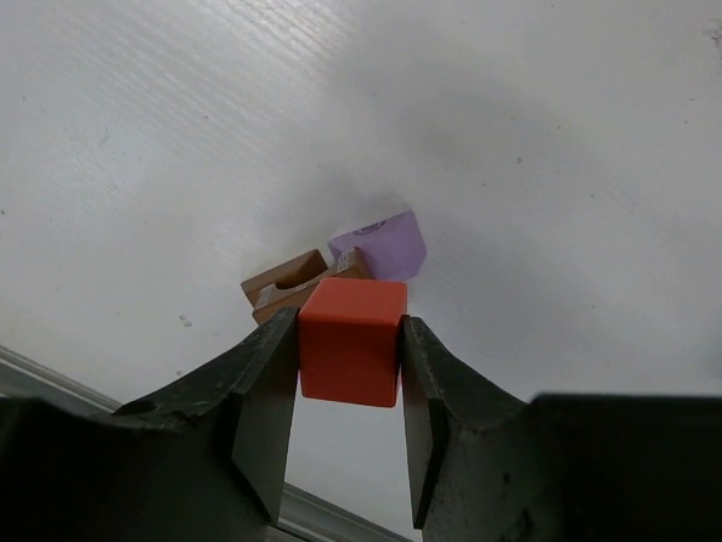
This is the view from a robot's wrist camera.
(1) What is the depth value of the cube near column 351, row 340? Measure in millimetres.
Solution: 137 millimetres
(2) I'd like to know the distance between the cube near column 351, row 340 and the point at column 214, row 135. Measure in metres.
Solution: 0.170 metres
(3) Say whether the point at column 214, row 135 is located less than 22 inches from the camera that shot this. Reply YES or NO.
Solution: YES
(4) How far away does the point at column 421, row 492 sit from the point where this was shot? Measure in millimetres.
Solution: 90 millimetres
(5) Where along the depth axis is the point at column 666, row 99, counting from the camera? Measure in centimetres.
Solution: 25.2 centimetres
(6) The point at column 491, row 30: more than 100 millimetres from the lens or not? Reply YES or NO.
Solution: YES
